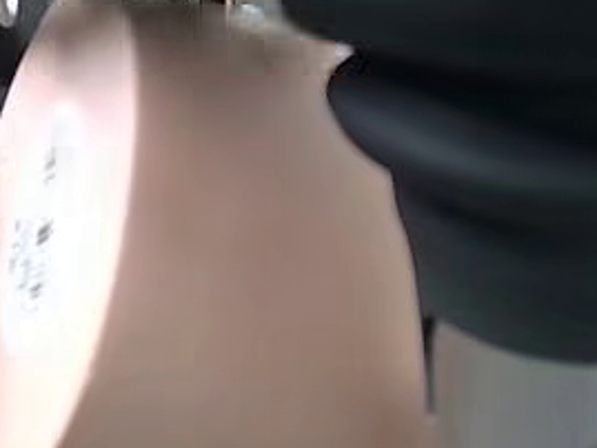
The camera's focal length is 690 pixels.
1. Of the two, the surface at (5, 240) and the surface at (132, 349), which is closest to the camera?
the surface at (132, 349)
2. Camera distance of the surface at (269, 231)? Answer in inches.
3.7 inches
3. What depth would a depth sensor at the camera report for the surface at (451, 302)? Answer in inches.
2.9 inches
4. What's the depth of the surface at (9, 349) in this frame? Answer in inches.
4.5 inches
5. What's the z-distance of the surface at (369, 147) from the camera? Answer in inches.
2.7 inches
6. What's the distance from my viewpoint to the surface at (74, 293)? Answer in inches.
3.7 inches
